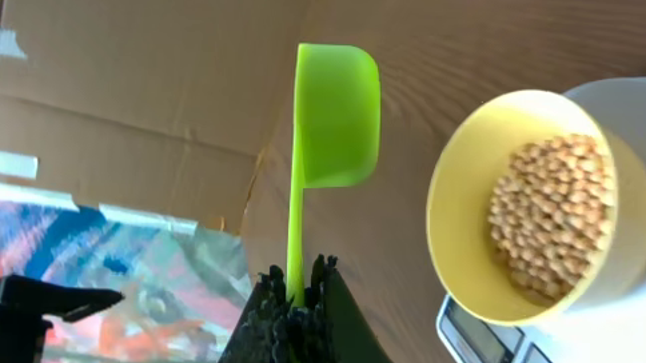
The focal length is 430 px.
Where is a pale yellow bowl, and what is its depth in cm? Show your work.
Pixel: (529, 116)
Edges: (428, 236), (645, 171)
Size in pixels = sqrt((645 - 428)^2 + (236 - 171)^2) = 227 px
True size ≈ 11.5 cm
Distance = focal length * true size / size in pixels = 430 * 11.5 / 227 = 21.8 cm
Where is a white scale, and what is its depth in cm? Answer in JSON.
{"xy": [635, 343], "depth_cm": 19.2}
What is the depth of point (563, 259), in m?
0.219
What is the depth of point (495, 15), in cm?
38.3
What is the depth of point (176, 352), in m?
1.184
